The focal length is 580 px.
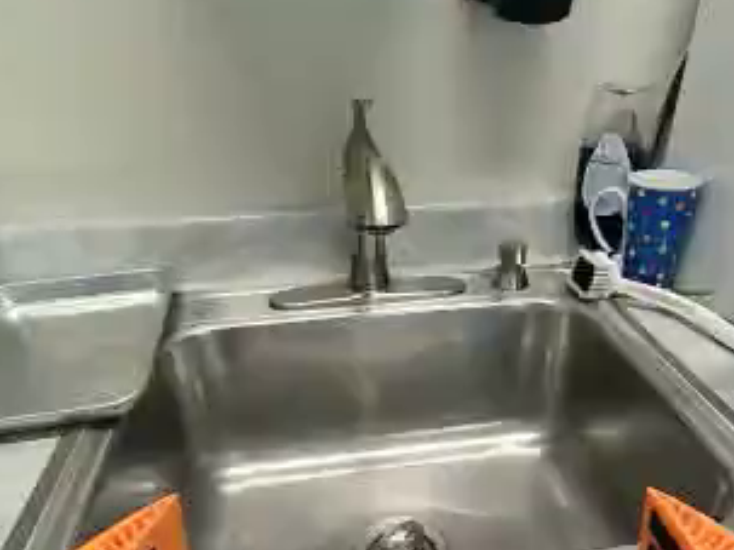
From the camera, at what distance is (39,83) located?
2.428ft

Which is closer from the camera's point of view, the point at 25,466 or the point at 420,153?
the point at 25,466

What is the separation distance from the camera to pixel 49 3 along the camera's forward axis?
0.711m

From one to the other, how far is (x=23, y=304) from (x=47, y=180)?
16.0 centimetres

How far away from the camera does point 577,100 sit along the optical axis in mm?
831

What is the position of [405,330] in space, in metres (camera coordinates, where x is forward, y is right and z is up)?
(0.751, 0.052, -0.075)

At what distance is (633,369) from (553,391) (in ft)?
0.556

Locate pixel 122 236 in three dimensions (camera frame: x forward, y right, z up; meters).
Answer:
(0.801, -0.319, 0.045)

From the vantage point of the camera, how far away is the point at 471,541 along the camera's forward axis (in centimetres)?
64.0

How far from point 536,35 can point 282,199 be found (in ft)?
1.297

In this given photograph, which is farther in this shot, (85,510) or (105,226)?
(105,226)

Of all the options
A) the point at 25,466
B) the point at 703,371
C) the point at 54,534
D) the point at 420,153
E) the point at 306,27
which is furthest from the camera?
the point at 420,153

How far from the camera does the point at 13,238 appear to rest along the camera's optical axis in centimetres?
78.5

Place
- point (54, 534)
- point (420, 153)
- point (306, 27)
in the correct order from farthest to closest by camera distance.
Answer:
point (420, 153), point (306, 27), point (54, 534)

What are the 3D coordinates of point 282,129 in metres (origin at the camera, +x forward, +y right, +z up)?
(0.801, -0.107, 0.182)

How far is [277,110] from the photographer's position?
0.791m

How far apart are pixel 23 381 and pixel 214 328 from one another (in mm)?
207

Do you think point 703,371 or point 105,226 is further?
point 105,226

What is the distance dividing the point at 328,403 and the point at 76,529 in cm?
37.5

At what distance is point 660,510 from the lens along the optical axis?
0.497ft

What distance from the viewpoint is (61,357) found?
0.680 m

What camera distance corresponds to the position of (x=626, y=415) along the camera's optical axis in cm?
62.0

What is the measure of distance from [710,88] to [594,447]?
455mm
